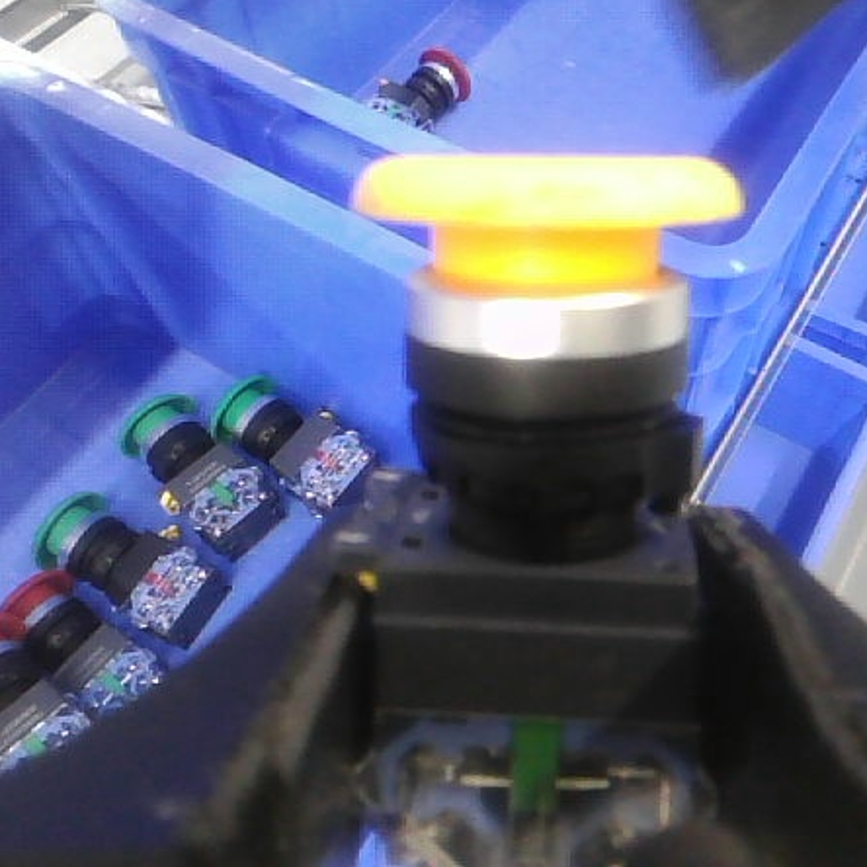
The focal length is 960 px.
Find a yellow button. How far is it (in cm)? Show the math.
Location: (543, 221)
Opposite edges: (546, 288), (548, 157)
Size in the image = √((548 - 546)² + (288 - 157)²) = 131 px
True size ≈ 1.3 cm
Distance from the camera = focal length · true size / size in the image = 960 · 1.3 / 131 = 9.5 cm
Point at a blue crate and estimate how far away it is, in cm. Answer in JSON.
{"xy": [106, 262], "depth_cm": 46.2}
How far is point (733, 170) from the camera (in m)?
0.58
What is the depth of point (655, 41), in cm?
64.5
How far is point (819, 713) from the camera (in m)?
0.07
